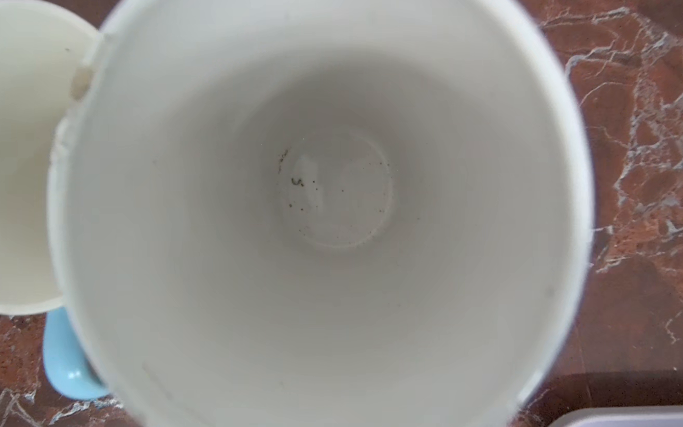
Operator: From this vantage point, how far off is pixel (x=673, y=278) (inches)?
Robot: 7.8
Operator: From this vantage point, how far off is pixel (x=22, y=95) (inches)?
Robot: 4.6
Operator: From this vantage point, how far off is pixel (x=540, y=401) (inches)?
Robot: 7.9
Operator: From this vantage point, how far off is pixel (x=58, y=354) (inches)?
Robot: 4.1
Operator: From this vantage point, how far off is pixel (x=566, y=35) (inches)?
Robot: 7.5
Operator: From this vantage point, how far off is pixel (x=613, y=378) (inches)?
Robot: 7.9
